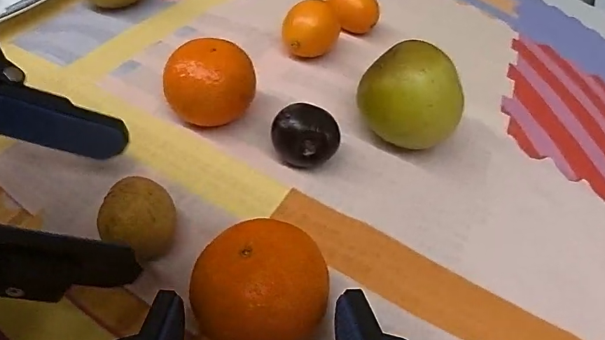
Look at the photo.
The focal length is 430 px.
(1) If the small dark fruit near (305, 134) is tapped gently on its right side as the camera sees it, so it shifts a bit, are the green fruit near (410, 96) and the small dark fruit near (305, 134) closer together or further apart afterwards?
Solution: further apart
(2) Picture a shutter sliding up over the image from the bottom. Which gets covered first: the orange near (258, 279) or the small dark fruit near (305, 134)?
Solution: the orange
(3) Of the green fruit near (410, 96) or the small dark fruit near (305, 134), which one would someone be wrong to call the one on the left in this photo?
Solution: the green fruit
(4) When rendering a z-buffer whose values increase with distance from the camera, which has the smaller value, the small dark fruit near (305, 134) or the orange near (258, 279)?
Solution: the orange
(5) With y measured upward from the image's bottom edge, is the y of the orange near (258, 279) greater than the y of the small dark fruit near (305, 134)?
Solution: no
